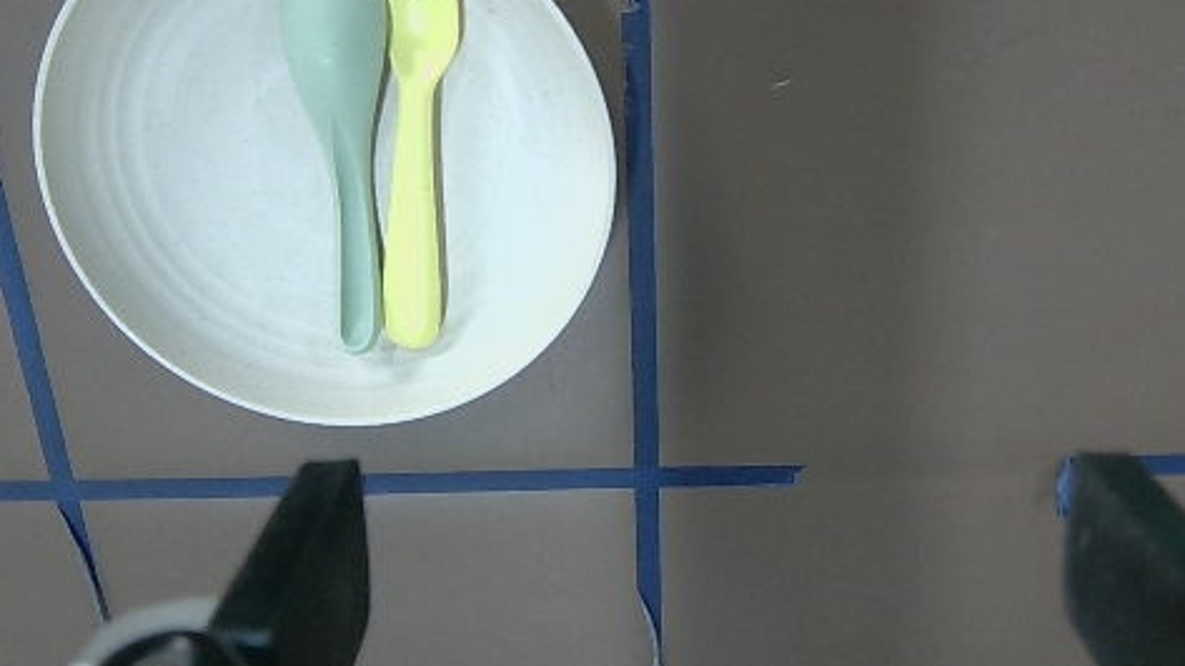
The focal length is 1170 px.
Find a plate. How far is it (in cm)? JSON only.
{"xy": [184, 176], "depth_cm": 42.7}
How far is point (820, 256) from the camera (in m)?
0.436
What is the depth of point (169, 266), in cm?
43.0
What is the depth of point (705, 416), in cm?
46.3
